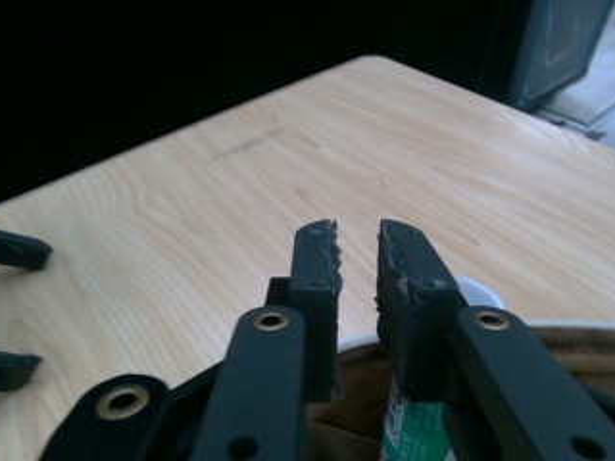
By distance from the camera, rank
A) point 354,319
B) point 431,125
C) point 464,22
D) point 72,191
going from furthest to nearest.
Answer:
point 464,22 > point 431,125 > point 72,191 > point 354,319

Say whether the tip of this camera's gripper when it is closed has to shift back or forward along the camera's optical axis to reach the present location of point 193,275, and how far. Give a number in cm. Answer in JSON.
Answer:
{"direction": "forward", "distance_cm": 18.6}

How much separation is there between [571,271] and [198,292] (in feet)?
0.826

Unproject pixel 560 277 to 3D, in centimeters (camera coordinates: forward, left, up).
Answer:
(27.1, -16.8, -3.1)

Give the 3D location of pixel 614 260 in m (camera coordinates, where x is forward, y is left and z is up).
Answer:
(0.277, -0.210, -0.020)

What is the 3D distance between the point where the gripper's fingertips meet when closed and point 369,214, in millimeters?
220

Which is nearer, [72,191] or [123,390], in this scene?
[123,390]

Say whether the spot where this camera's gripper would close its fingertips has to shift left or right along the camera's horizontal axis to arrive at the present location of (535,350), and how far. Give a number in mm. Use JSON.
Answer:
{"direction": "right", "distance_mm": 22}

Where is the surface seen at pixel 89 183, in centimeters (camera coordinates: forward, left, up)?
(38.9, 20.0, 4.3)

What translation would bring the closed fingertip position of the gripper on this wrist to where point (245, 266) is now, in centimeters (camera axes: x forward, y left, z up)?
(18.8, 5.7, -1.9)

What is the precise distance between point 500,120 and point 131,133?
874mm

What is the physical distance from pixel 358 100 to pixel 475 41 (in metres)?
0.960

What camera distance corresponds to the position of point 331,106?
1.497 feet

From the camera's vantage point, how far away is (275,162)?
0.389 metres

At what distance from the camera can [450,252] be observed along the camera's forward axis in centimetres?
29.4

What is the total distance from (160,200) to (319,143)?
157 millimetres

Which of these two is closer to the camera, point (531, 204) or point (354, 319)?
point (354, 319)

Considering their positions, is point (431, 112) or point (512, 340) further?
point (431, 112)

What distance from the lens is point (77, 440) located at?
5.2 cm

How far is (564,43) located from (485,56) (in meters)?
0.460

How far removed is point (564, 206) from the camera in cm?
31.9

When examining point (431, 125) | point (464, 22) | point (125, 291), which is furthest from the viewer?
point (464, 22)

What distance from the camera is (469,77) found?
4.192 ft

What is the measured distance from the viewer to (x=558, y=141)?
381 millimetres

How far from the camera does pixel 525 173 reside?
0.350 m

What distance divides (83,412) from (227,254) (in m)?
0.256

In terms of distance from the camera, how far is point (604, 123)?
1526 millimetres
